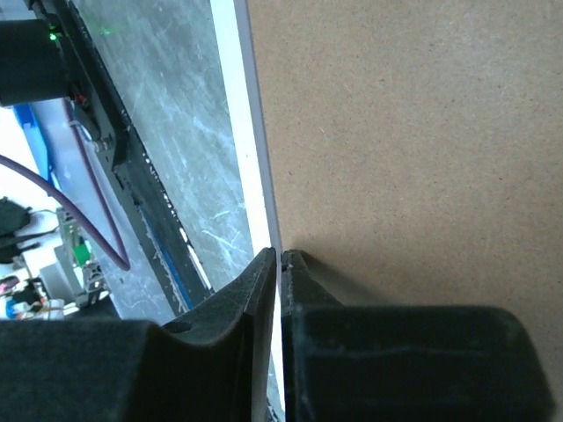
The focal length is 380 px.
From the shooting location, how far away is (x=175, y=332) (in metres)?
0.071

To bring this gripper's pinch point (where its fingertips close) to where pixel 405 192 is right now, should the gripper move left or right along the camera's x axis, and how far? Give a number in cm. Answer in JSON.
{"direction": "right", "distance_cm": 3.3}

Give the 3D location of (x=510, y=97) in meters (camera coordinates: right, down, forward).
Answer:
(0.045, -0.022, 0.073)

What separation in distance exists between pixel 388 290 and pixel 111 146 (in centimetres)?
27.5

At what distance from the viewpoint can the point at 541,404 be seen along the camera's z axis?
2.8 cm

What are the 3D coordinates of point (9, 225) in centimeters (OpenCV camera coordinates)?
(-144.1, 7.7, 205.2)

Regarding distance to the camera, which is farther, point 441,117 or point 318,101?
point 318,101

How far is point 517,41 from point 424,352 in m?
0.066

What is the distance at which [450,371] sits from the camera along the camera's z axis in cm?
3.0

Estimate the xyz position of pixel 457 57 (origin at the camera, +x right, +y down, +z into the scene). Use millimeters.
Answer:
(37, -32, 78)

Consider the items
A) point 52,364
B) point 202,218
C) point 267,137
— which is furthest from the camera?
point 202,218

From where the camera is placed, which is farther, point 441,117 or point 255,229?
point 255,229

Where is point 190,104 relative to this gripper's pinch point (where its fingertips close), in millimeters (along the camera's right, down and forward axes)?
(-48, -75, 55)

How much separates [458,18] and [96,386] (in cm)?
8.6

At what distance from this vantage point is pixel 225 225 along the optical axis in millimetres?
221

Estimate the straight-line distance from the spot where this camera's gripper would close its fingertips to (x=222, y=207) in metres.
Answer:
0.077

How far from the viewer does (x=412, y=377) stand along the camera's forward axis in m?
0.030

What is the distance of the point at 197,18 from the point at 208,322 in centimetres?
14.5

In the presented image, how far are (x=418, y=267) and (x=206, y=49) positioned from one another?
0.437ft

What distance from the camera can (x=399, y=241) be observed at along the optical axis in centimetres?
10.7

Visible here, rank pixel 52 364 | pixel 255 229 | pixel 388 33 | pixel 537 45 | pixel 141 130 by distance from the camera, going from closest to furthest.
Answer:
pixel 52 364 < pixel 537 45 < pixel 388 33 < pixel 255 229 < pixel 141 130

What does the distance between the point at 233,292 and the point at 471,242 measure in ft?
0.195

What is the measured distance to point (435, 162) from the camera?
9.0 cm

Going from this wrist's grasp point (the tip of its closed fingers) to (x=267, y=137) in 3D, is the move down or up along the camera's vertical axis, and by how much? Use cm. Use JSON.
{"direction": "up", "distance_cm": 4.5}

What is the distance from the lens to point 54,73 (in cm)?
30.9

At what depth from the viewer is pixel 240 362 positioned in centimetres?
6.6

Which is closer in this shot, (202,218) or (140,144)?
(202,218)
